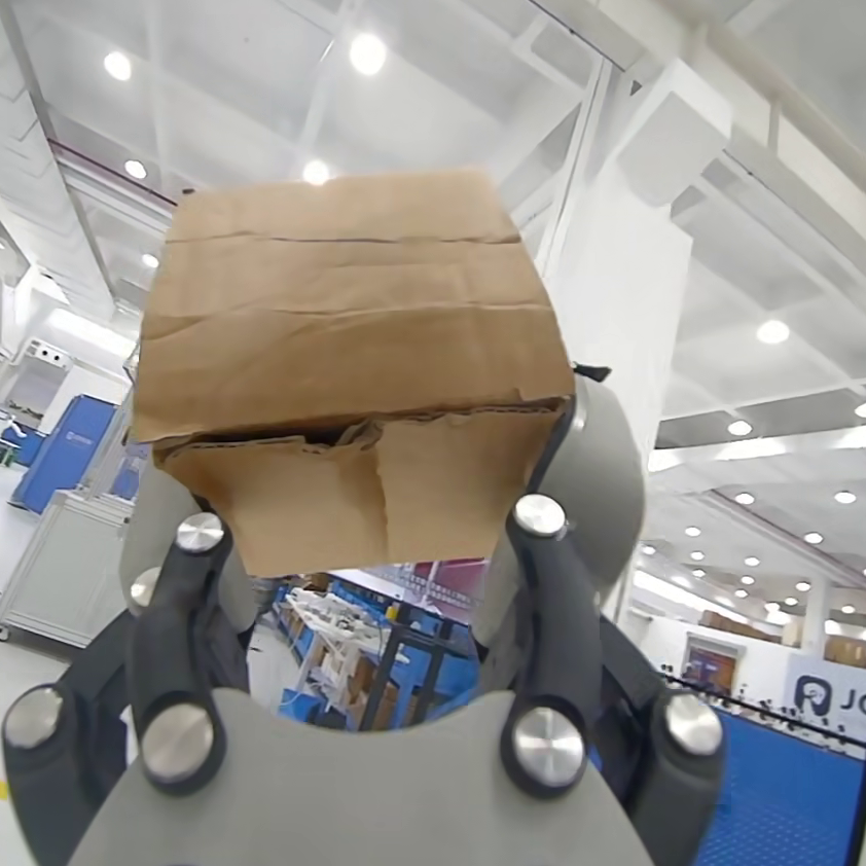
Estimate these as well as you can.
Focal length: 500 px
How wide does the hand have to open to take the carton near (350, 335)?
83 mm
